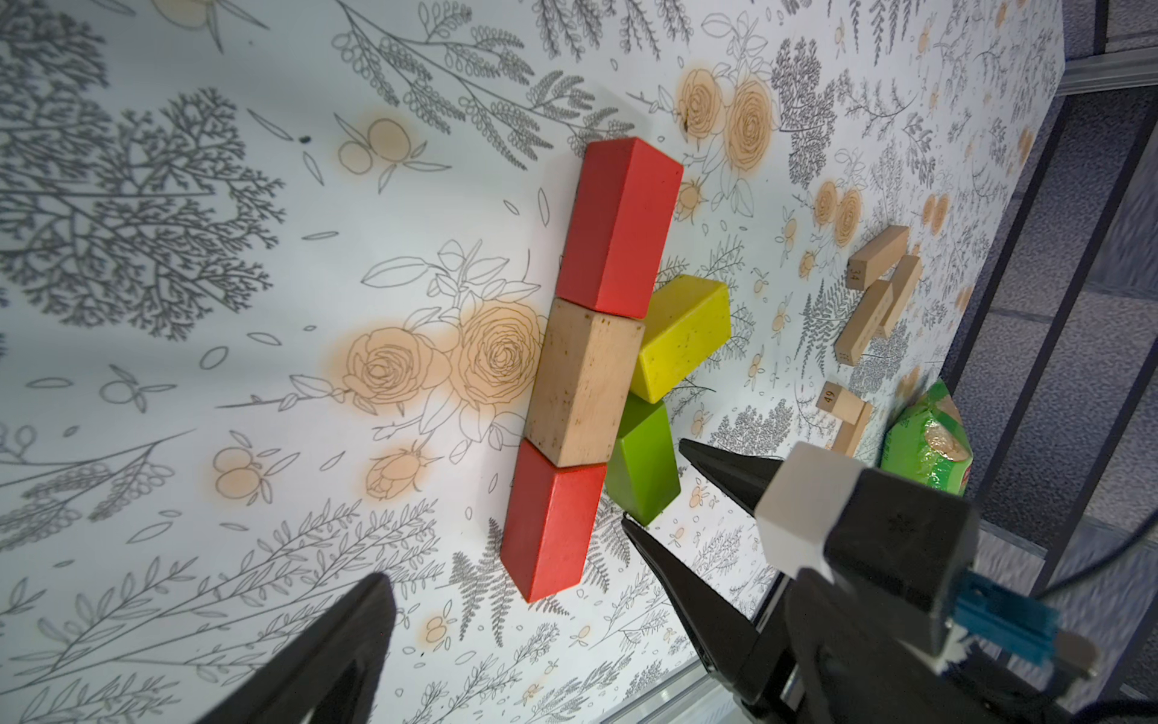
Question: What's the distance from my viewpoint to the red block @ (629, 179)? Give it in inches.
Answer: around 5.6in

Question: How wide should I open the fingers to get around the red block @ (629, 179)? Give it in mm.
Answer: around 38mm

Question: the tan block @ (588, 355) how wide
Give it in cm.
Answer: around 3.8cm

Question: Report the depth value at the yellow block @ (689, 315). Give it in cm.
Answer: around 18.3cm

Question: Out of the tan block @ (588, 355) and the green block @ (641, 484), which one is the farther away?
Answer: the green block

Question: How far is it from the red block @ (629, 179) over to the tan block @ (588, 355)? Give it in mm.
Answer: around 60mm

